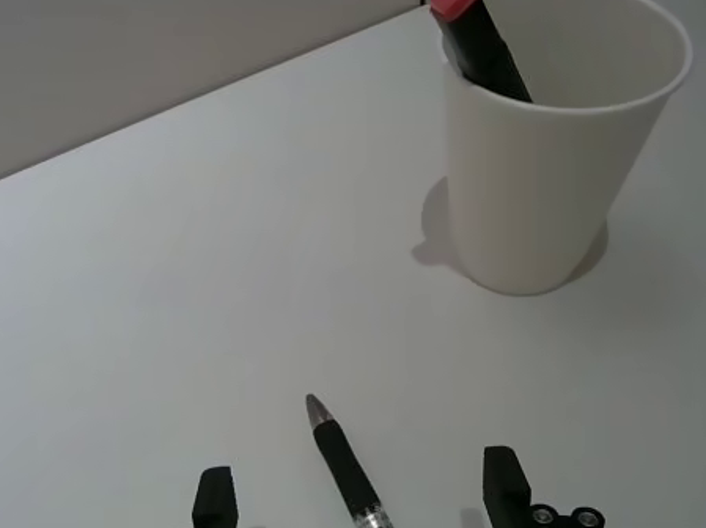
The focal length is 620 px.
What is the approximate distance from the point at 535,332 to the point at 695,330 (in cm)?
7.6

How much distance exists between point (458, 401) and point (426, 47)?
0.973ft

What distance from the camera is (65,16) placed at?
348 mm

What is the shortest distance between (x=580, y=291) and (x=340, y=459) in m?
0.151

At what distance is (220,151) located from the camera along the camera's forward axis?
1.303ft

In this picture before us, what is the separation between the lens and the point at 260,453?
0.267 m

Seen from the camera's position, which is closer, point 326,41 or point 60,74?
point 60,74

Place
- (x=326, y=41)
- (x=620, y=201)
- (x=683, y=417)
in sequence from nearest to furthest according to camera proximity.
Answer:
(x=683, y=417)
(x=620, y=201)
(x=326, y=41)

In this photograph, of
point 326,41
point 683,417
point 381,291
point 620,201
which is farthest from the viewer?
point 326,41

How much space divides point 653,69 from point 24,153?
35.1cm

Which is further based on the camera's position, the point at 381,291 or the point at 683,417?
the point at 381,291

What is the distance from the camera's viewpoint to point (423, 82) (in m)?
0.443

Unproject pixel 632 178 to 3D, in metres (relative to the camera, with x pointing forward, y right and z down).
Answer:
(0.369, 0.164, -0.050)

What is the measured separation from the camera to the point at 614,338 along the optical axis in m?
0.296

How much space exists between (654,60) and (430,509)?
19.8 centimetres

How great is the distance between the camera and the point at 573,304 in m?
0.311

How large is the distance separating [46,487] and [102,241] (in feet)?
0.467

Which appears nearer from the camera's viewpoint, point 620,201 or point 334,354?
point 334,354

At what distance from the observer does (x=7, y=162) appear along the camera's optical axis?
1.242 feet

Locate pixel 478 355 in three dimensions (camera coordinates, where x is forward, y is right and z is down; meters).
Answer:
(0.291, 0.059, 0.043)

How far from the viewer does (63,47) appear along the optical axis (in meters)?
0.359

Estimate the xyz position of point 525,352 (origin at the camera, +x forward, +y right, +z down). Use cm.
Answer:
(29.2, 8.1, 4.2)

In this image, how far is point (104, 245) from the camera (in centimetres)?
34.7
